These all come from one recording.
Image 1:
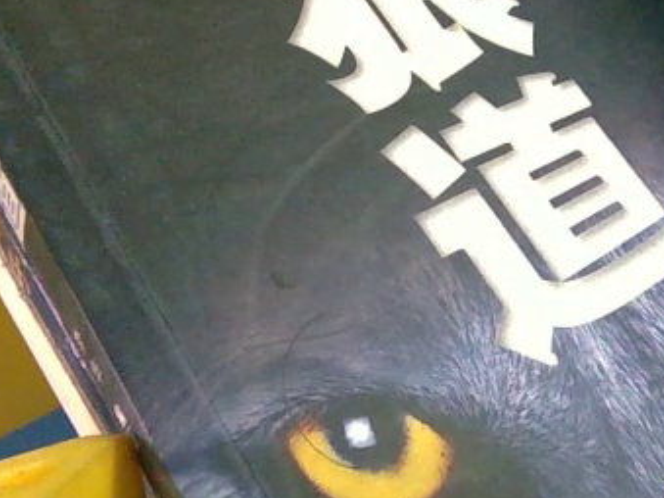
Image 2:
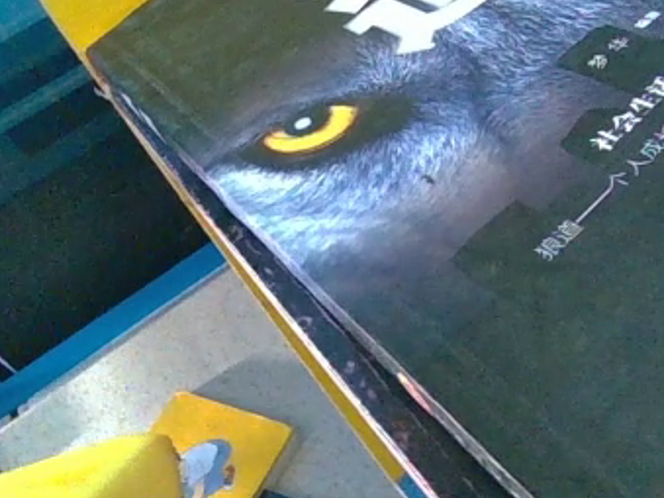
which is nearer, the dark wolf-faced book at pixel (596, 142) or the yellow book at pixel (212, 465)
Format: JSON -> {"result": "dark wolf-faced book"}
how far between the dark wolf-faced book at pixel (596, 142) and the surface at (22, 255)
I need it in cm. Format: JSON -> {"result_cm": 77.0}
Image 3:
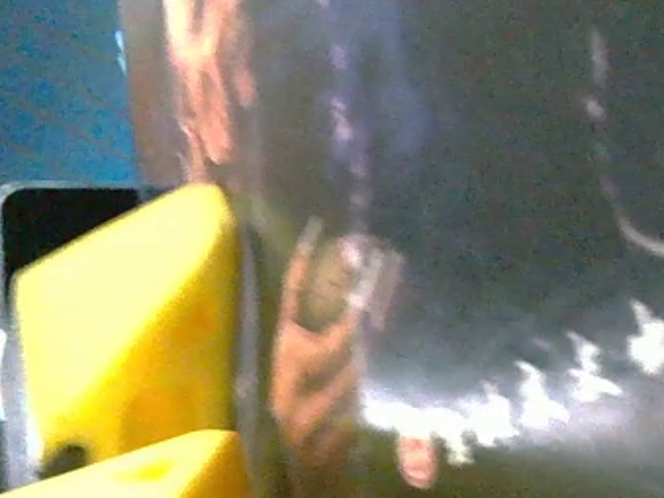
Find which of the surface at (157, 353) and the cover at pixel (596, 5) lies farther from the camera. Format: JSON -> {"result": "surface at (157, 353)"}
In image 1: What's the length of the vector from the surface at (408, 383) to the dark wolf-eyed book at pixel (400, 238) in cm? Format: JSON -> {"result_cm": 2.2}
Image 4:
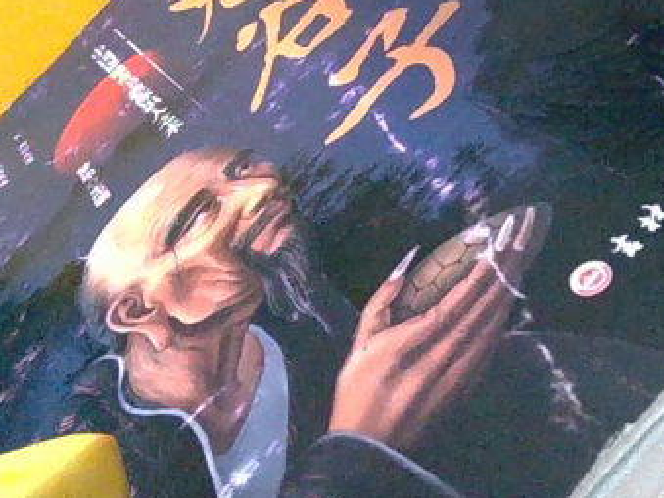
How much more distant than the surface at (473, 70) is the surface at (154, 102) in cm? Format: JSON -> {"result_cm": 6.1}
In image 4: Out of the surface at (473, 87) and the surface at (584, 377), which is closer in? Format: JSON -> {"result": "surface at (584, 377)"}
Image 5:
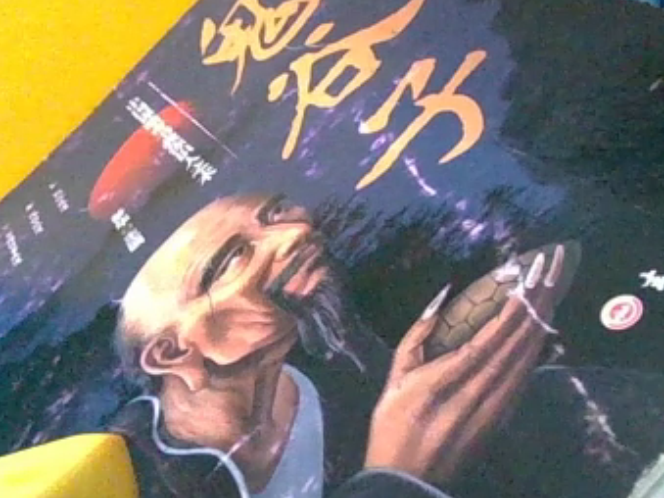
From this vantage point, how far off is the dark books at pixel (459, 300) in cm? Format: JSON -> {"result_cm": 11.7}
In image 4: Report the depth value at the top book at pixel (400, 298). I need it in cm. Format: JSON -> {"result_cm": 11.1}
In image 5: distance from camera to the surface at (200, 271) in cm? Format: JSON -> {"result_cm": 16.5}
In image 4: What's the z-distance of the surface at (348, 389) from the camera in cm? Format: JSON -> {"result_cm": 11.0}
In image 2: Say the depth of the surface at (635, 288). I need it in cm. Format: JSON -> {"result_cm": 9.9}
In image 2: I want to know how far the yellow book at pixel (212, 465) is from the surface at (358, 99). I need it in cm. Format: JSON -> {"result_cm": 54.6}
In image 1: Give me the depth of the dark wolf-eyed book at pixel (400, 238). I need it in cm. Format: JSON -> {"result_cm": 11.2}
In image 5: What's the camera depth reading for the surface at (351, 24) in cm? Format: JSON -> {"result_cm": 18.7}
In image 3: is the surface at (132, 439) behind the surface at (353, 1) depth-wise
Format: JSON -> {"result": true}
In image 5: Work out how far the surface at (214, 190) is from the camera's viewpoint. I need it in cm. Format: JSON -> {"result_cm": 18.1}
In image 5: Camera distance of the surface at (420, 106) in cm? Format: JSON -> {"result_cm": 15.3}
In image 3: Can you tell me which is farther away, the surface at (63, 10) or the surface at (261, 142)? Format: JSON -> {"result": "surface at (63, 10)"}
